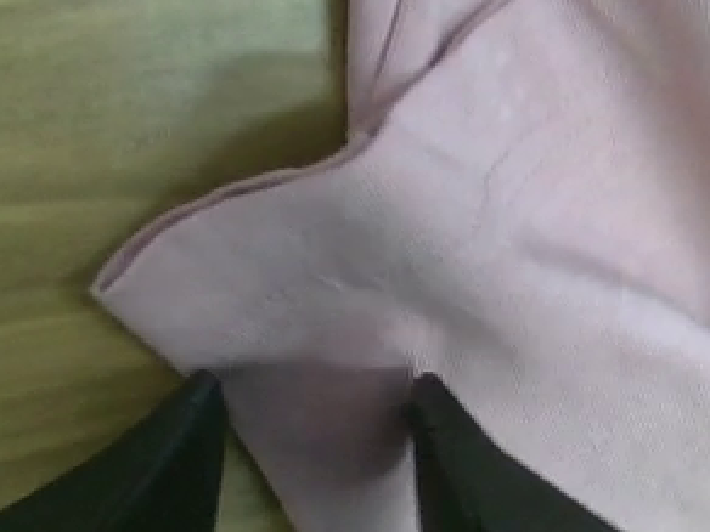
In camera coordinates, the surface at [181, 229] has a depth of 0.135 meters.
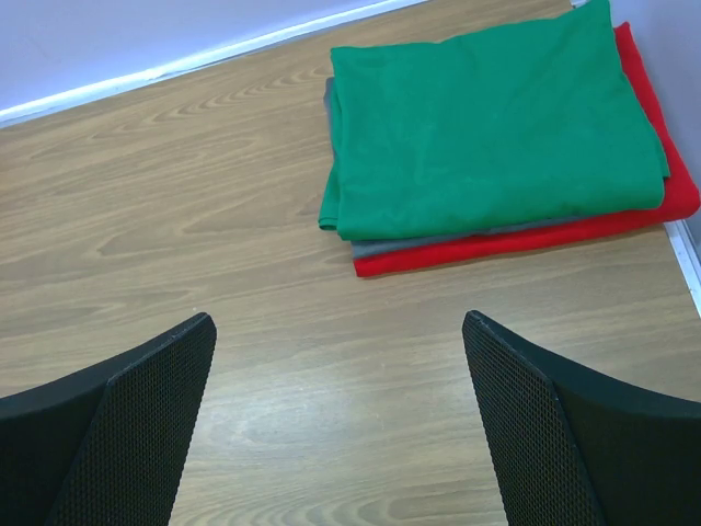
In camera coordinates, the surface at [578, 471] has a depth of 0.074 meters.
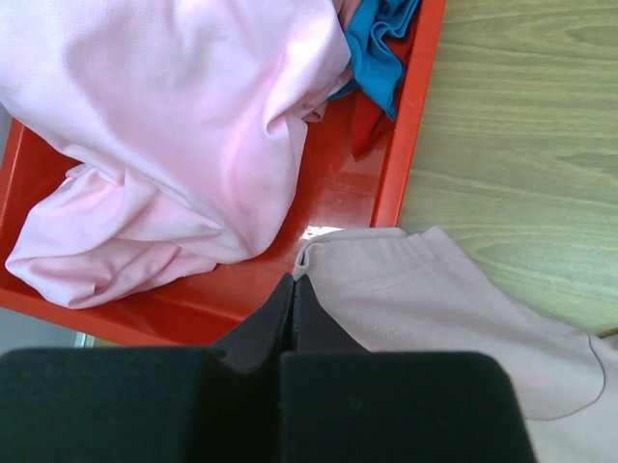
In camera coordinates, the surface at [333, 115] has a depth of 0.307 meters.
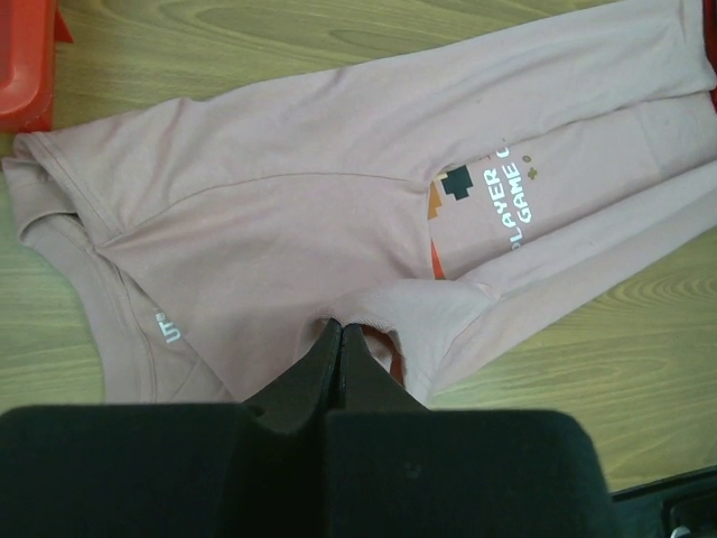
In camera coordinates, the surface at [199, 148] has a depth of 0.278 meters.
